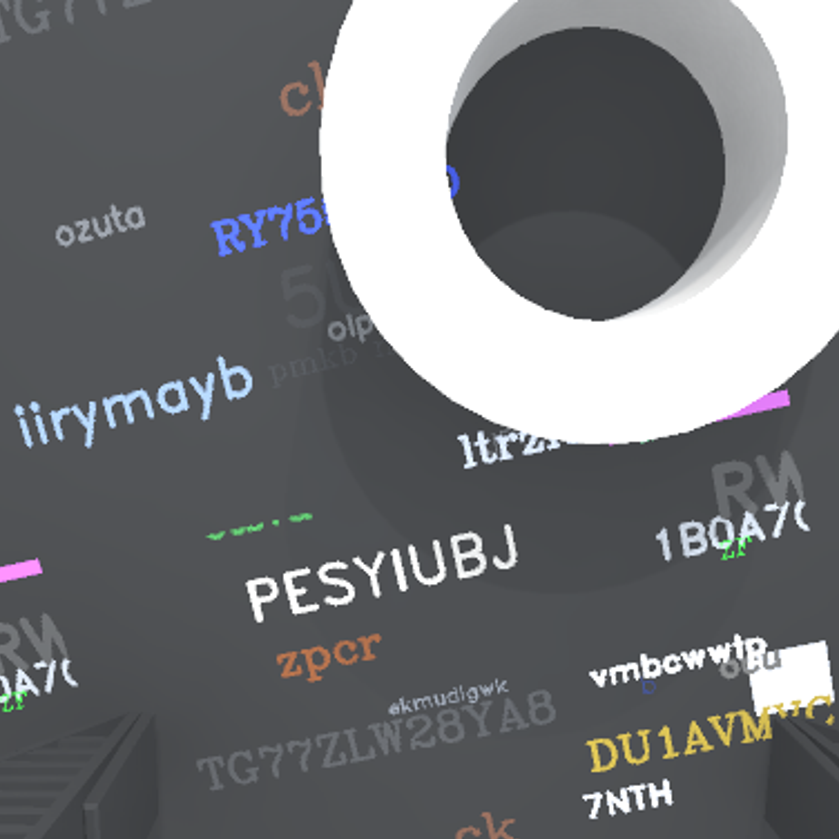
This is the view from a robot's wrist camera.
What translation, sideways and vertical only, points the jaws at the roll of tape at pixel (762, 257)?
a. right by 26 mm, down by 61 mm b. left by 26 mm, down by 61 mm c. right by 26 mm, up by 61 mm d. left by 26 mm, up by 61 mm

c

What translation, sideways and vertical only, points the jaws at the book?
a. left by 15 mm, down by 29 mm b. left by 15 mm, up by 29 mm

b

